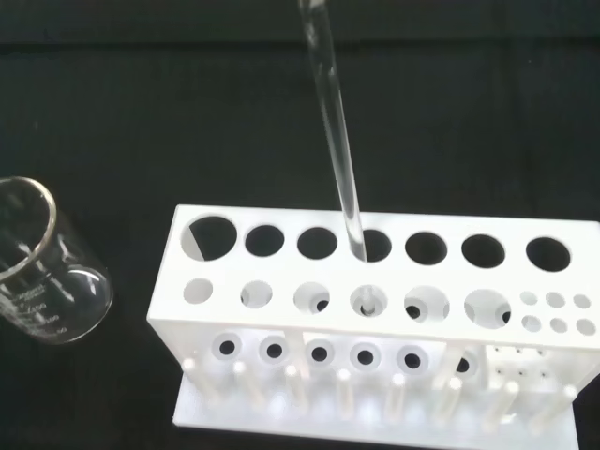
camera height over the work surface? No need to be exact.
Around 35 cm
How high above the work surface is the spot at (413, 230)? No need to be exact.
Around 9 cm
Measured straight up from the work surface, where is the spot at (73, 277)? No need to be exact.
Around 5 cm
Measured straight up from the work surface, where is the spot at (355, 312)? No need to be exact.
Around 9 cm
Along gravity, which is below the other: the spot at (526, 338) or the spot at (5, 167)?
The spot at (5, 167)
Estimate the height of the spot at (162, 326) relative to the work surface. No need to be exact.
Around 8 cm
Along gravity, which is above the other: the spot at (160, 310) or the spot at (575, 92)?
The spot at (160, 310)
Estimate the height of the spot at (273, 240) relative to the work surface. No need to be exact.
Around 8 cm
